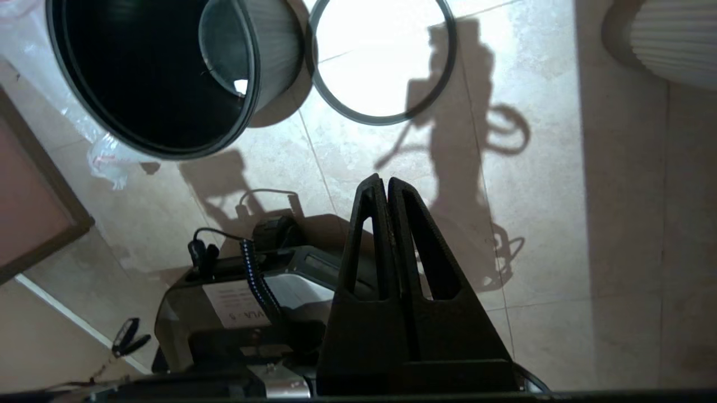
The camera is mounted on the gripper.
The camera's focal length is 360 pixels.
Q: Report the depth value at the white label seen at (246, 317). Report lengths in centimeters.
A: 58.9 centimeters
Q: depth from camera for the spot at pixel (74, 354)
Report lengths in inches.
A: 43.3 inches
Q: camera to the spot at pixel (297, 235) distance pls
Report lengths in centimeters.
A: 76.0 centimeters
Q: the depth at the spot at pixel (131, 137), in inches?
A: 18.2 inches
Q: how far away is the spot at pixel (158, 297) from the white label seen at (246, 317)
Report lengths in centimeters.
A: 53.7 centimeters
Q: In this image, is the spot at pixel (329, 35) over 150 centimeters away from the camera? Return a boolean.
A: false
